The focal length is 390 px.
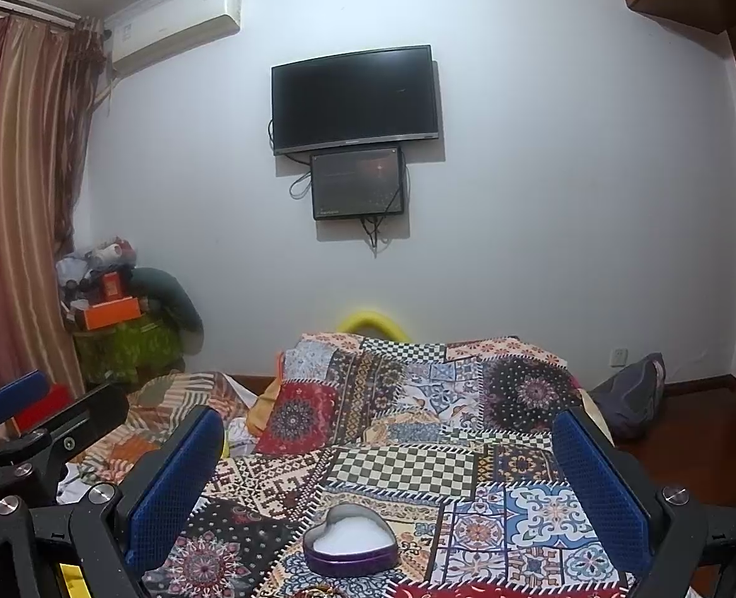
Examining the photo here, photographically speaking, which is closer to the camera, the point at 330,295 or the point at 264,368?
the point at 330,295

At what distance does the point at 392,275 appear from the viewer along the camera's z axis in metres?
1.714

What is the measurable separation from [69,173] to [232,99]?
1116mm

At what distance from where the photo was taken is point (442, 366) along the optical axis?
3.375 feet

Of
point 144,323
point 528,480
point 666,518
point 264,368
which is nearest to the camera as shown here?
point 666,518

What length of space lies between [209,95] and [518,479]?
2044 mm

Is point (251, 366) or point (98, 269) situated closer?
point (98, 269)

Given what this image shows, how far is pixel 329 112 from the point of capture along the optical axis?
1543mm

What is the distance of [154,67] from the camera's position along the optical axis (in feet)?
5.576

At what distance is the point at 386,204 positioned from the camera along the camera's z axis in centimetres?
158.3

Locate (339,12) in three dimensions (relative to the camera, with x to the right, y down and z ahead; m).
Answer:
(-0.148, -1.365, 1.491)

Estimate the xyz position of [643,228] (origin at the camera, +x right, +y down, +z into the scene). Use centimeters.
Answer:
(126.4, -32.9, 145.2)

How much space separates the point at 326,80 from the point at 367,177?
1.615 ft

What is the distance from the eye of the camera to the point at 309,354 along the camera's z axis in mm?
987

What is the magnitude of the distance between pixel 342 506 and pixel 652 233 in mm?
1787

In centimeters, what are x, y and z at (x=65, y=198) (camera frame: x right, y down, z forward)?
(-176.9, -58.5, 171.2)

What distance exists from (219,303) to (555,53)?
2.022 meters

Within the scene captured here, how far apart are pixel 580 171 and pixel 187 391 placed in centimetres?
180.7

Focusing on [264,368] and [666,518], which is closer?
[666,518]

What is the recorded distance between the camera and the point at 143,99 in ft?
5.732

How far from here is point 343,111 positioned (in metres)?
1.533

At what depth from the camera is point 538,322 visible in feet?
5.377

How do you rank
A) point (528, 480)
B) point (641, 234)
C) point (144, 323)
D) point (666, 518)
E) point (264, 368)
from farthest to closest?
point (264, 368), point (144, 323), point (641, 234), point (528, 480), point (666, 518)
